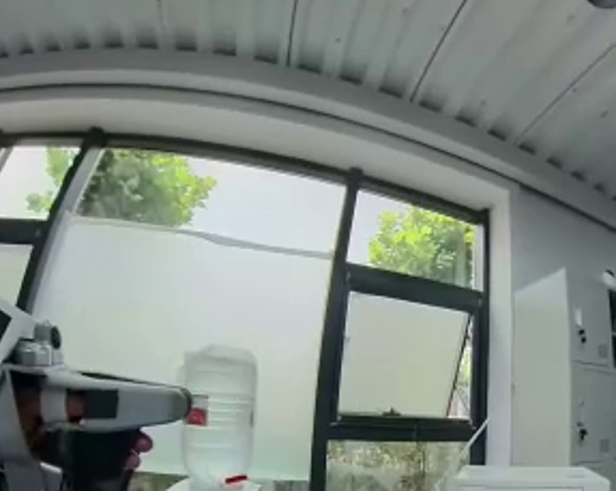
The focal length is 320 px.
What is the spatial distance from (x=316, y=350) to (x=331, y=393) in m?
0.239

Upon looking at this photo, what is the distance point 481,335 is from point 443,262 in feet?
1.739

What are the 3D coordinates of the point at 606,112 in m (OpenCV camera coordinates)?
(1.525, -0.912, 1.372)

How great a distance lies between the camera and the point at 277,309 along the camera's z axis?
1.753 metres

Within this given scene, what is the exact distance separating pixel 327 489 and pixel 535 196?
2.176m

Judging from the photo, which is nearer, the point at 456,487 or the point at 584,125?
the point at 456,487

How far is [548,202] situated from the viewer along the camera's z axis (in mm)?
1833

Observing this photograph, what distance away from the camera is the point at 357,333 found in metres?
1.789

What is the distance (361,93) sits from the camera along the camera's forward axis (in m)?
1.858

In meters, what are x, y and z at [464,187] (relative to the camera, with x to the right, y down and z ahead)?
(0.929, -0.407, 1.937)

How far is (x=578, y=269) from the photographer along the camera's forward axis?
1.620 metres

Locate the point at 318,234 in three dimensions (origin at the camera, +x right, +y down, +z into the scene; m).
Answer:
(0.060, -0.060, 1.954)

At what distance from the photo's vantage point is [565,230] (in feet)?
5.733

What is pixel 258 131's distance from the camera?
1.991 m

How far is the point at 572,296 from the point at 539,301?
19.2 cm

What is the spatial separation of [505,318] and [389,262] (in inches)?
29.51

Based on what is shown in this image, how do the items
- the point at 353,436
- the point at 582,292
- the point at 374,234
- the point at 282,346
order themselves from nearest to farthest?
the point at 582,292 < the point at 353,436 < the point at 282,346 < the point at 374,234

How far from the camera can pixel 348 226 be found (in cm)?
191.4

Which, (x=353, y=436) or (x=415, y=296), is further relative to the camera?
(x=415, y=296)

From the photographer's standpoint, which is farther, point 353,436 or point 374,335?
point 374,335

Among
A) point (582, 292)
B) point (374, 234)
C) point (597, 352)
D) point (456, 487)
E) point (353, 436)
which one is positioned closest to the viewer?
point (456, 487)

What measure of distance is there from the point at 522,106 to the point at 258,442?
2.277m

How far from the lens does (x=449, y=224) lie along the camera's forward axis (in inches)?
81.13
